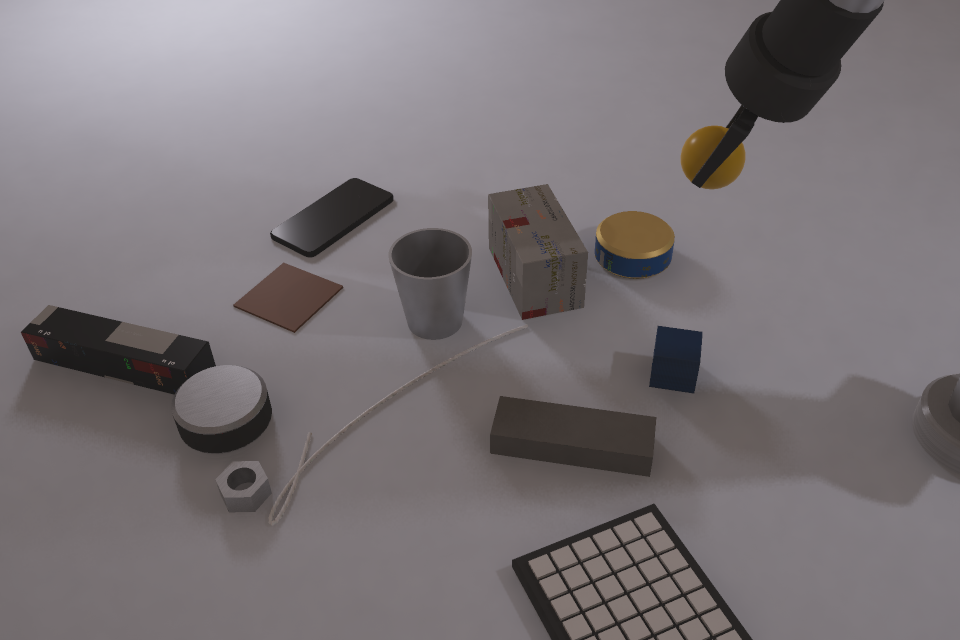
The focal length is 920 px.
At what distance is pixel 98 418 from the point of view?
859 mm

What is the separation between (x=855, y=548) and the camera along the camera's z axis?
73.8 cm

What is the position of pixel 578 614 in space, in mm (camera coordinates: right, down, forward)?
(73, 219, 684)

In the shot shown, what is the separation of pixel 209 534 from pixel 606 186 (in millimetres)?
629

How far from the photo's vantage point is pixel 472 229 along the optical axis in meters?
1.068

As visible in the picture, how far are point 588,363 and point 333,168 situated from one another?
0.463 m

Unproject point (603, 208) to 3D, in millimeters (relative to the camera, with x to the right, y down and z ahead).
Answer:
(147, -133, 1094)

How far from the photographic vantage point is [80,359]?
2.923 feet

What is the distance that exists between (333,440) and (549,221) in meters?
0.317

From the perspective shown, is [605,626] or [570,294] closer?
[605,626]

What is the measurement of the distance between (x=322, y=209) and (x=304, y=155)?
0.463 feet

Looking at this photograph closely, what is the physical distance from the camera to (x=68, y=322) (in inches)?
35.49

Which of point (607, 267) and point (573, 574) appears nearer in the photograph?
point (573, 574)

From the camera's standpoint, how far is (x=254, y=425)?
0.820 metres

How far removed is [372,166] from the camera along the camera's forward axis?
1173mm

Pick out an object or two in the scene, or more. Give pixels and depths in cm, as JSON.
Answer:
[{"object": "cup", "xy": [432, 296], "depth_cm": 88.0}, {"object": "ball", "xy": [703, 151], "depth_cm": 84.8}]

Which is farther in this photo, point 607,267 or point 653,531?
point 607,267

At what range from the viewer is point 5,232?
1082mm
